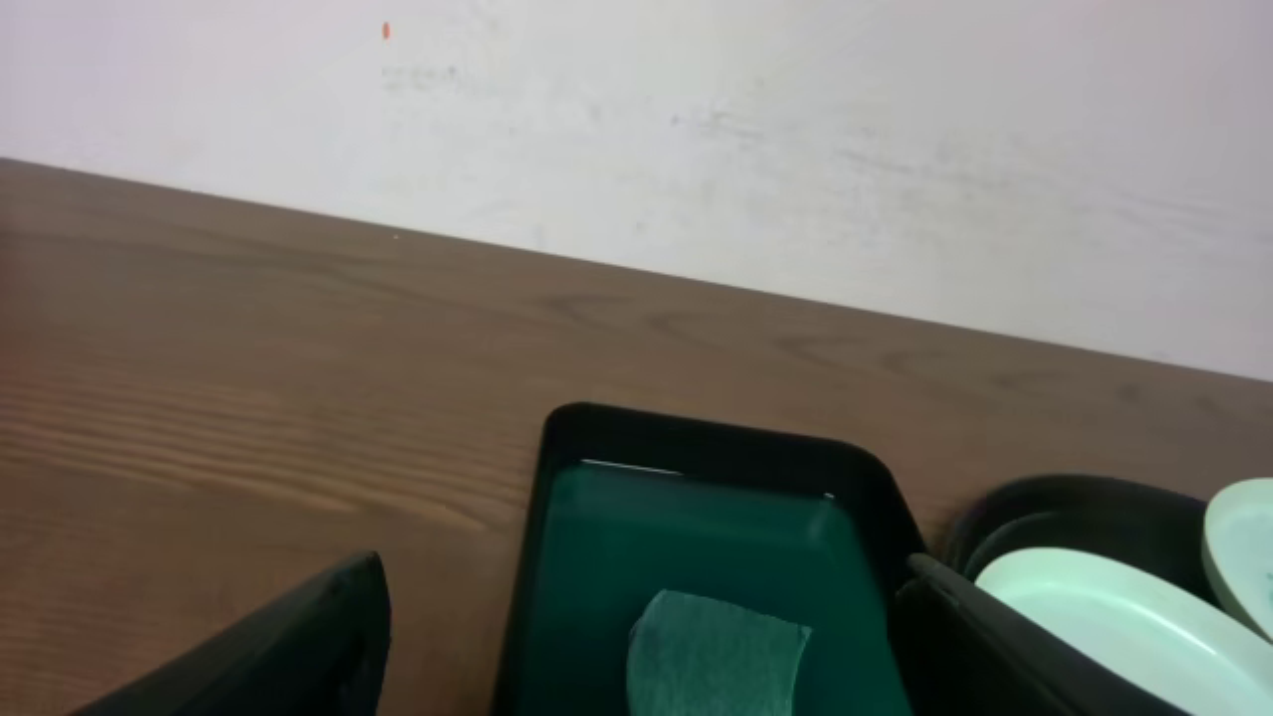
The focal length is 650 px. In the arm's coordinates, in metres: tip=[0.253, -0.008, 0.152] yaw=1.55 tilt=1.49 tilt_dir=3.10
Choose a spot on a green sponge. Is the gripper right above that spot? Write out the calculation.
Green sponge: at (713, 653)
Where the gripper would land: below the image
Gap right in the image ≈ 0.055 m
Gap up in the image ≈ 0.088 m
Image right, in the arm's axes = (cos(yaw), sin(yaw)) = (cos(1.55), sin(1.55)) = (0.021, 1.000)
Image up, in the arm's axes = (-sin(yaw), cos(yaw)) = (-1.000, 0.021)
Move = gap right × image right + gap up × image up = 0.055 × (0.021, 1.000) + 0.088 × (-1.000, 0.021) = (-0.087, 0.057) m
New position = tip + move = (0.253, -0.008) + (-0.087, 0.057) = (0.166, 0.049) m
Length of the move = √((-0.087)² + 0.057²) = 0.104 m
Lined up (within 0.02 m)? 0.104 ≥ 0.02, so no
